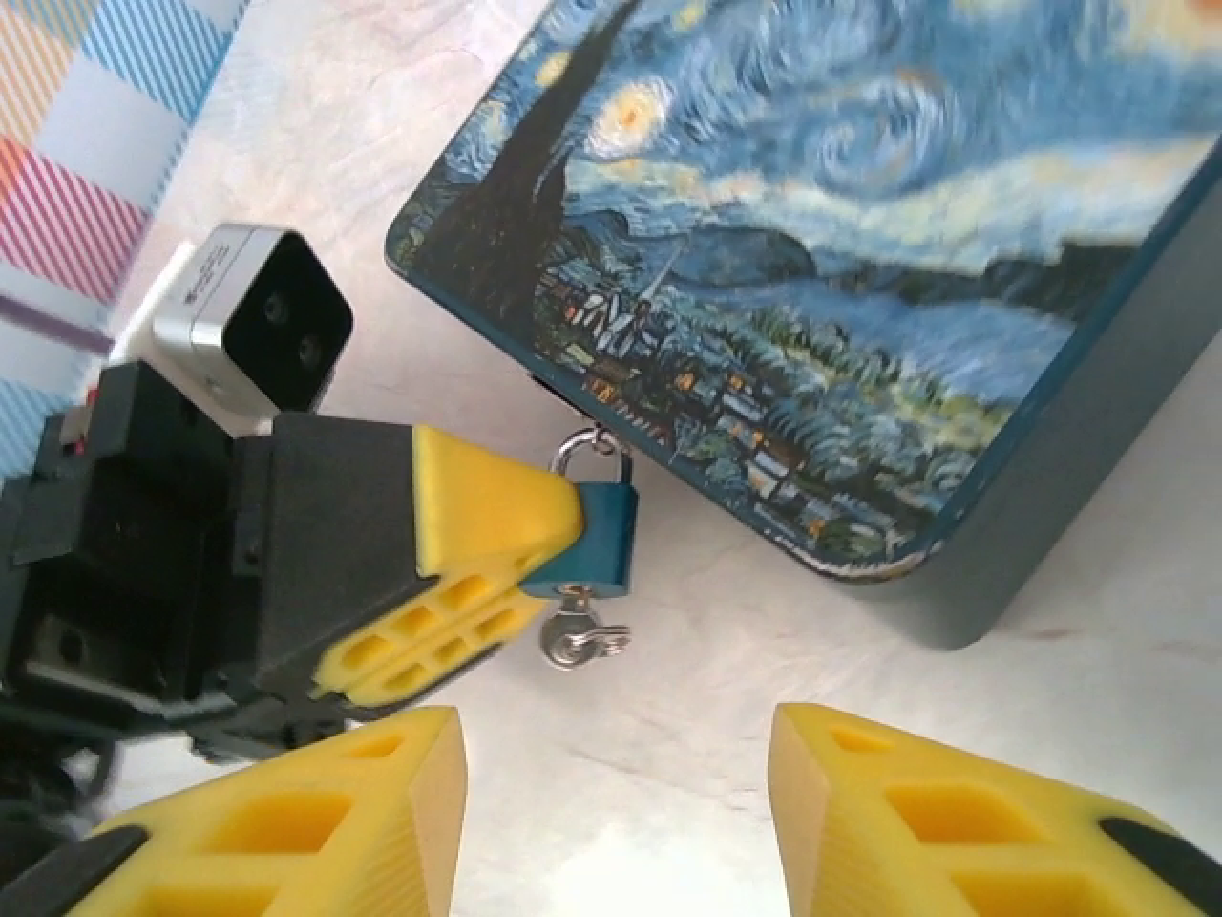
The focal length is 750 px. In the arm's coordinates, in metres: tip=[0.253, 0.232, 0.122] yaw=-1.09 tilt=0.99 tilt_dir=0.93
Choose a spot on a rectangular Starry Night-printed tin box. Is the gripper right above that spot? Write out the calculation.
Rectangular Starry Night-printed tin box: pixel (860, 285)
Spot straight below the gripper: (691, 747)
Gap right in the image: about 0.033 m
Gap up in the image: about 0.071 m
Image right, in the arm's axes = (cos(yaw), sin(yaw)) = (cos(-1.09), sin(-1.09)) = (0.462, -0.887)
Image up, in the arm's axes = (-sin(yaw), cos(yaw)) = (0.887, 0.462)
Move = gap right * image right + gap up * image up = 0.033 * (0.462, -0.887) + 0.071 * (0.887, 0.462) = (0.078, 0.004) m
Target = tip + move = (0.253, 0.232) + (0.078, 0.004) = (0.331, 0.236) m
Distance to move = sqrt(0.078^2 + 0.004^2) = 0.078 m
Lined up (within 0.02 m)? 0.078 >= 0.02, so no
